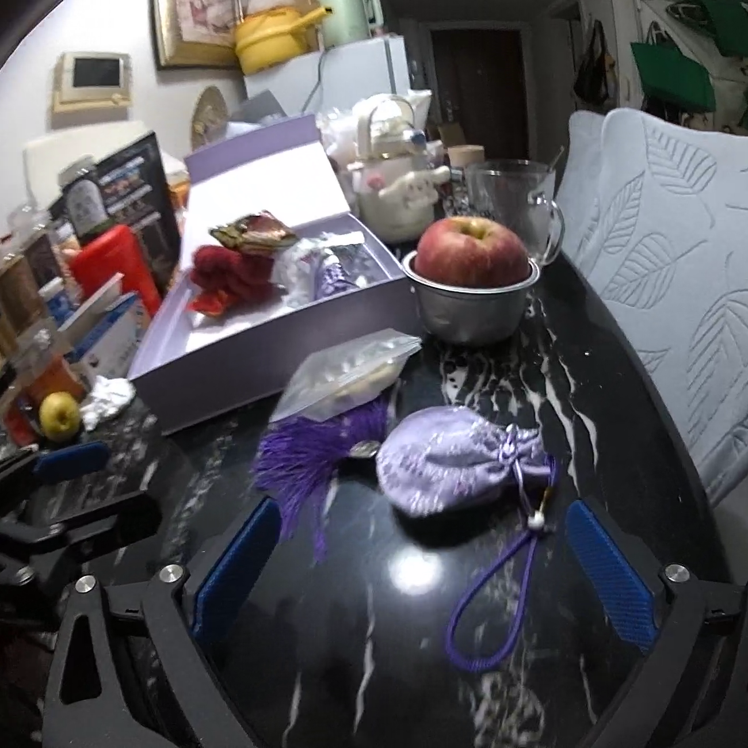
To put the lilac box at (196, 367) dead centre, is aiming the camera a bit more to the left the correct fix? Answer: yes
If I put my fingers on the right side of the purple tassel at (302, 453), from the camera's view, are they between the purple tassel at (302, 453) and the lilac satin pouch at (446, 458)? Answer: yes
If the purple tassel at (302, 453) shifted slightly right in the frame, would the horizontal distance between the purple tassel at (302, 453) and the red apple at (461, 250) shrink? Answer: yes
